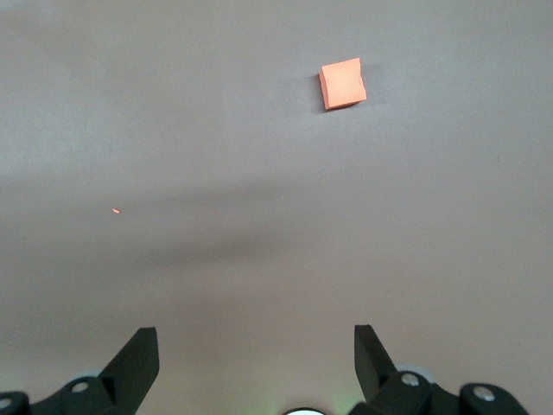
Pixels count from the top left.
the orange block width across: 2.5 in
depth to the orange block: 20.8 in
